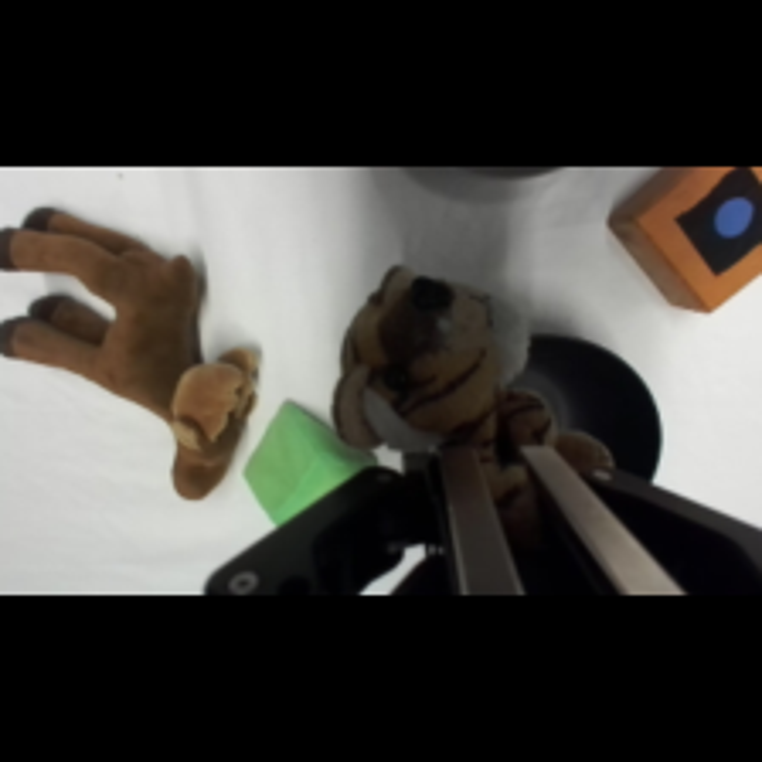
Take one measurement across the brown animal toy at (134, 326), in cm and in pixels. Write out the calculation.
True span ≈ 10.7 cm
Opposite edges: (92, 380), (187, 260)
Apparent span = √((187 − 92)² + (380 − 260)²) = 153 px
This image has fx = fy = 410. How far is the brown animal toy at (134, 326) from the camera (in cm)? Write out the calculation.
Depth = focal length × true span / apparent span = 410 × 10.7 / 153 = 28.7 cm
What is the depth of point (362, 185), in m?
0.295
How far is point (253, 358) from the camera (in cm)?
31.7
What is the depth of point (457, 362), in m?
0.116
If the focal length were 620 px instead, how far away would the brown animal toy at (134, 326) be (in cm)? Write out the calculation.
Depth = focal length × true span / apparent span = 620 × 10.7 / 153 = 43.4 cm
